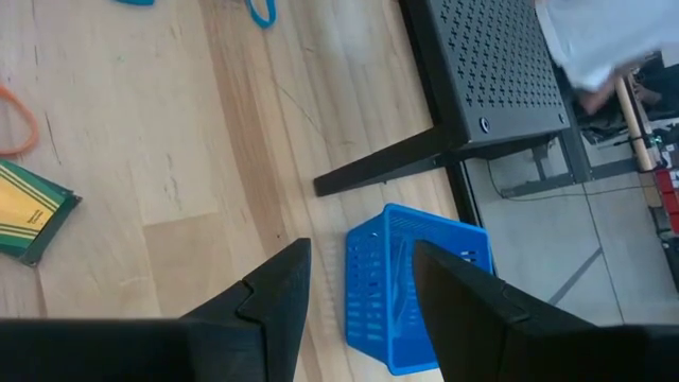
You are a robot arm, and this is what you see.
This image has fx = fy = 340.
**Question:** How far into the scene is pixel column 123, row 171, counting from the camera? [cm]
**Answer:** ~19 cm

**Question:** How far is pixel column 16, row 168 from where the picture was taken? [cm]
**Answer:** ~15 cm

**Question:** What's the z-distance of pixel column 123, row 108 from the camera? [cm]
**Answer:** ~20 cm

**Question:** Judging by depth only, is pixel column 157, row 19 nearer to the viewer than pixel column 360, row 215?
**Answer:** Yes

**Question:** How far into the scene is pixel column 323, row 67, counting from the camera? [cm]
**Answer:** ~32 cm

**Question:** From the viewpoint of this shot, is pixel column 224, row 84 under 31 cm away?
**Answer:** Yes

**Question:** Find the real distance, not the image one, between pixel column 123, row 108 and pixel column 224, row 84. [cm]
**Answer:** ~7 cm

